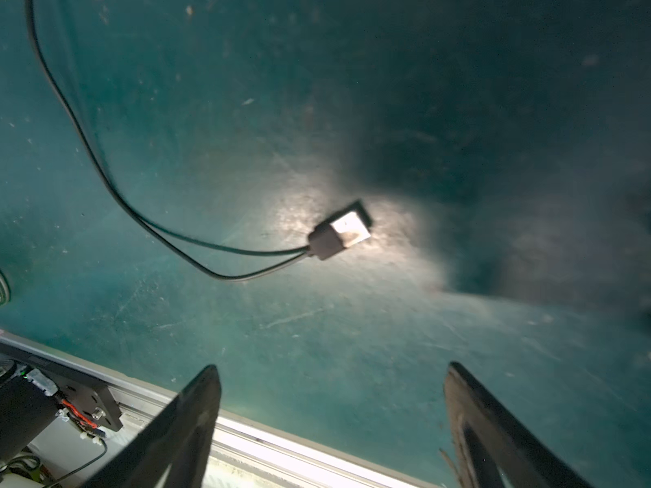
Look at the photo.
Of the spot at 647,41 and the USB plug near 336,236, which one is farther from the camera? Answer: The USB plug near 336,236.
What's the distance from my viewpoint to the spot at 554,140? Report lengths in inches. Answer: About 3.3 inches.
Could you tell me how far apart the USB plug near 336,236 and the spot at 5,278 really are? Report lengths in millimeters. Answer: About 341 millimeters.
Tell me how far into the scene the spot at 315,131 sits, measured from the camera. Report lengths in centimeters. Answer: About 10.6 centimeters.
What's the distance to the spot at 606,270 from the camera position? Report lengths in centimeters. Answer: About 9.5 centimeters.
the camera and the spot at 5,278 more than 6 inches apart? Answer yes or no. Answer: Yes.
